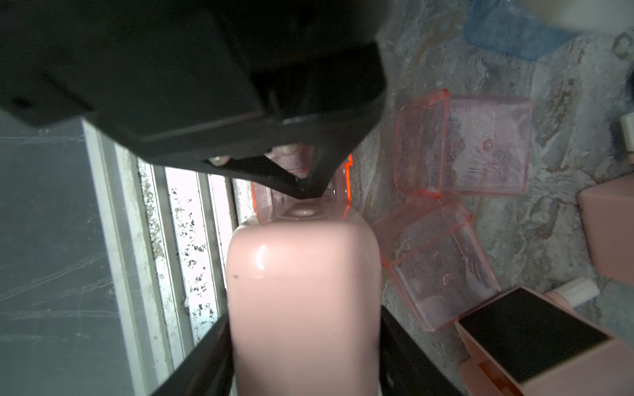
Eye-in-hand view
Q1. Tell me if the pink pencil sharpener at (x=301, y=274) is farther away than the spot at (x=566, y=167). True or false?
A1. False.

Q2. Where along the depth axis is the spot at (x=101, y=323), counting from the camera?
A2. 0.154 m.

Q3. Check if the spot at (x=415, y=378) is closer to camera than the blue tray at (x=511, y=34). True or false?
A3. True.

Q4. The spot at (x=107, y=170) is how far from the camera?
A4. 0.145 m.

Q5. depth from camera for the spot at (x=406, y=34)
A5. 0.136 m.

Q6. Can you tell how far the spot at (x=437, y=86) is from the camera?
A6. 0.139 m.

Q7. So how far is the pink pencil sharpener at (x=301, y=274) from the blue tray at (x=511, y=34)?
A7. 0.183 m.

